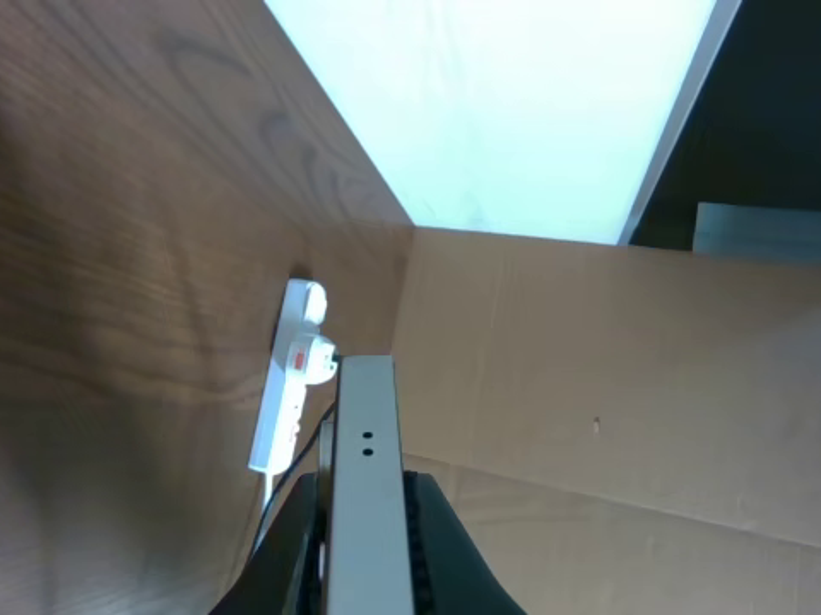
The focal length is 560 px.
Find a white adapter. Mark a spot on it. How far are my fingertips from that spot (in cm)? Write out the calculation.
Where the fingertips would meet: at (379, 504), depth: about 9.5 cm
White adapter: at (303, 351), depth: about 57.2 cm
Ahead = object depth - fingertip depth = 57.2 - 9.5 = 47.7 cm
Right of the fingertips: about -8.3 cm
Down from the fingertips: about 1.0 cm
Total distance = sqrt(ahead^2 + right^2 + down^2) = sqrt(47.7^2 + (-8.3)^2 + 1.0^2) = 48.4 cm
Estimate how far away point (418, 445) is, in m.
0.945
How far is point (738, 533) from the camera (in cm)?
78.2
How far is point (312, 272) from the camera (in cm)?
66.3
